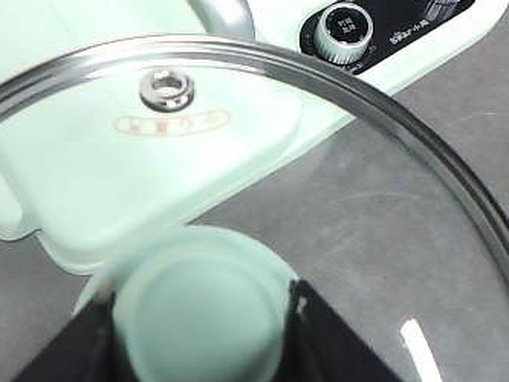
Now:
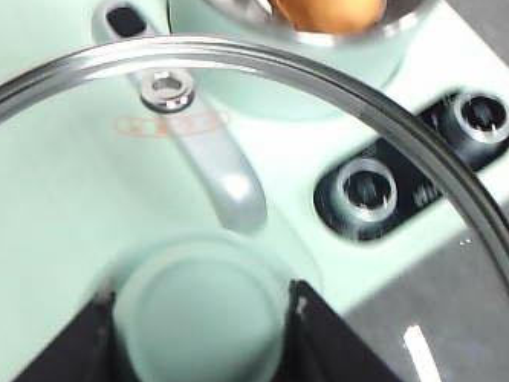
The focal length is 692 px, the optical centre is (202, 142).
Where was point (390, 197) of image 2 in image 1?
[367, 33]
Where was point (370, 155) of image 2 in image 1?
[351, 1]
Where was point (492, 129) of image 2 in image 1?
out of view
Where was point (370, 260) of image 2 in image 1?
hidden
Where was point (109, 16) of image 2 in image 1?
out of view
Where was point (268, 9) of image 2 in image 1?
out of view
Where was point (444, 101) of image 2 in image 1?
out of view
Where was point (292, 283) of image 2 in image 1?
on the gripper
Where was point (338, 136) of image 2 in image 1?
out of view
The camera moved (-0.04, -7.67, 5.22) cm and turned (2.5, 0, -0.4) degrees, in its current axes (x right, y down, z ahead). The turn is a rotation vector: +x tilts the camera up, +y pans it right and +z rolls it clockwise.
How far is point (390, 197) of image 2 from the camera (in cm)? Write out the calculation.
Match in image 1: (367, 33)
Lens distortion: small
With the camera's turn undone = (367, 33) rotated by (-2.5, 0, 0.4) degrees = (367, 65)
Parallax in y = 65 - 197 = -132 px
Pixels from centre = 65 - 142 = -77 px
Depth = (focal length * move down - pixels from centre * move ahead) / parallax = (692 * (-7.67) - (-77) * 5.22) / (-132) = (-5307.64 - (-401.94)) / (-132) = -4905.7 / (-132) = 37.2 cm
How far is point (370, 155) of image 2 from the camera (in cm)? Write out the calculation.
Match in image 1: (351, 1)
Lens distortion: small
With the camera's turn undone = (351, 1) rotated by (-2.5, 0, 0.4) degrees = (351, 33)
Parallax in y = 33 - 155 = -122 px
Pixels from centre = 33 - 142 = -109 px
Depth = (focal length * move down - pixels from centre * move ahead) / parallax = (692 * (-7.67) - (-109) * 5.22) / (-122) = (-5307.64 - (-568.98)) / (-122) = -4738.66 / (-122) = 38.8 cm
